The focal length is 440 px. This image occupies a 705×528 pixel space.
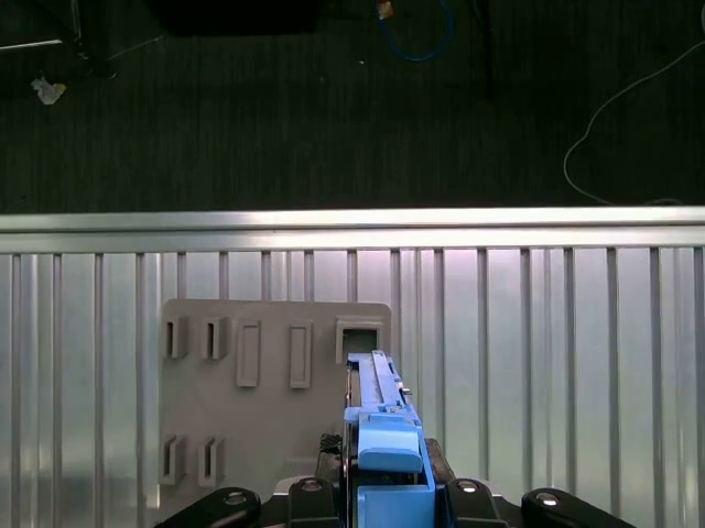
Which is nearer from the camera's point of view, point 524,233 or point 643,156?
point 524,233

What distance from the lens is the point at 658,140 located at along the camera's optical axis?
1.231 meters

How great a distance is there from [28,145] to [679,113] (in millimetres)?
1873

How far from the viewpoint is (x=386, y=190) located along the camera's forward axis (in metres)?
1.231

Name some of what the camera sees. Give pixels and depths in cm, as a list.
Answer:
- fixture plate (274, 374): 39.1 cm
- disk (380, 430): 12.2 cm

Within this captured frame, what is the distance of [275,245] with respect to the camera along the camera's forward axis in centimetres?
40.3

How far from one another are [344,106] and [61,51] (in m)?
0.831

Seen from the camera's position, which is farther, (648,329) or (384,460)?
(648,329)

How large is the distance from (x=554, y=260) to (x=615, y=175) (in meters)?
1.034

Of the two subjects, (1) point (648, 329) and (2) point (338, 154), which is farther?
(2) point (338, 154)

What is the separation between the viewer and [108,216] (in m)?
0.405

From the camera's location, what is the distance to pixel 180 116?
1.237 meters

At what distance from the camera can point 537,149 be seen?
1230mm

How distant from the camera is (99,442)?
403mm

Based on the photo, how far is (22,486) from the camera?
0.404 meters

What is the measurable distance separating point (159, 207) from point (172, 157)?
5.76 inches

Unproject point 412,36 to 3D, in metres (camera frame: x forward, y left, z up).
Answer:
(1.234, -0.170, 0.665)

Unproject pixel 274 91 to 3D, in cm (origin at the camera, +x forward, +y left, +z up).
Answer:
(123.5, 22.2, 50.6)
